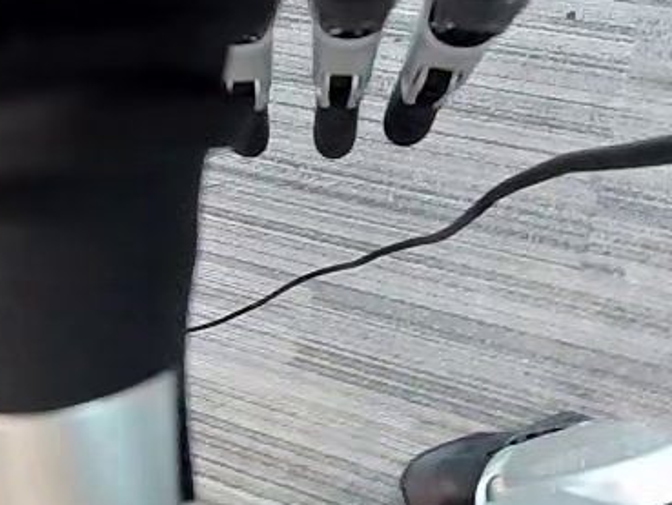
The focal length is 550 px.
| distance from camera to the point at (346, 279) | 0.536m |
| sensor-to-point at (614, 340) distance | 0.520m |
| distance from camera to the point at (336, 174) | 0.564m |
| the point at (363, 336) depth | 0.523m |
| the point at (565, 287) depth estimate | 0.532m |
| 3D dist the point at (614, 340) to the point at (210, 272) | 0.372m |
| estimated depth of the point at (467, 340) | 0.522m |
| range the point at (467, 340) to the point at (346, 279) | 0.121m |
